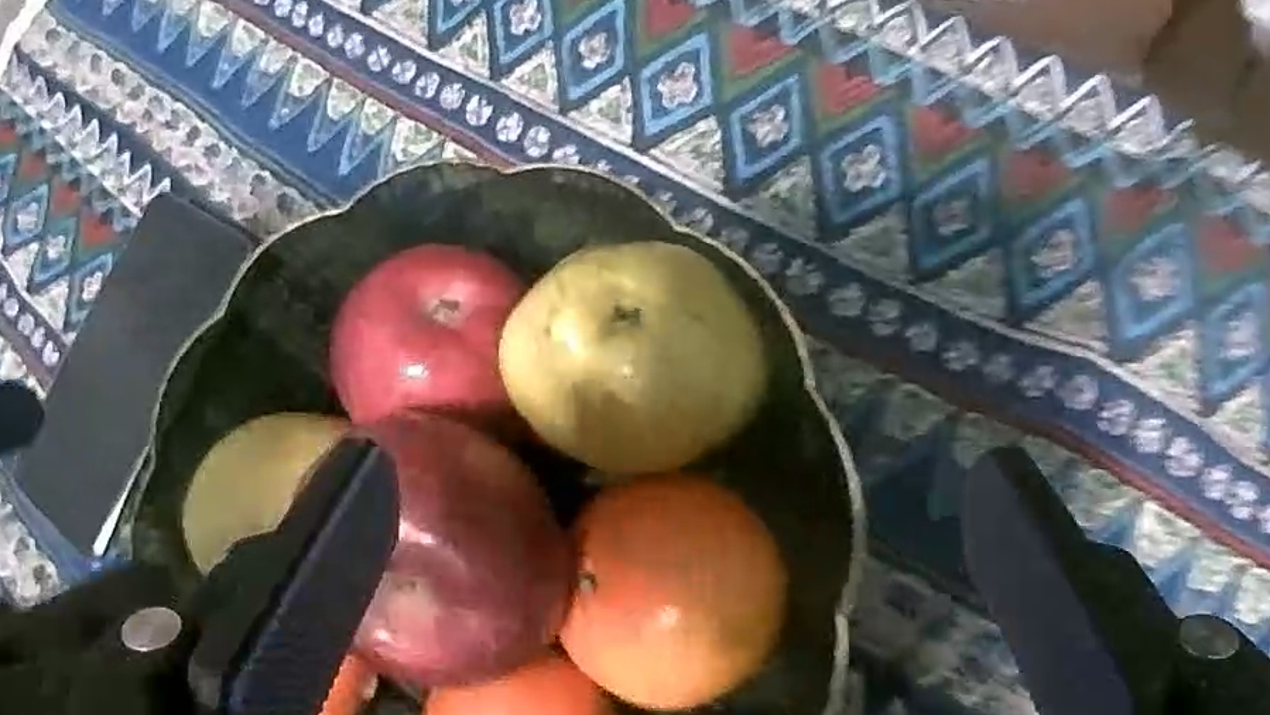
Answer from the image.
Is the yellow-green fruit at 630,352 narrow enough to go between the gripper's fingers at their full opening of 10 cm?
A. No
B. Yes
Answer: B.
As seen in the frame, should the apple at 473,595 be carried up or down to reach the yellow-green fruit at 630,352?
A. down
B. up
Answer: B.
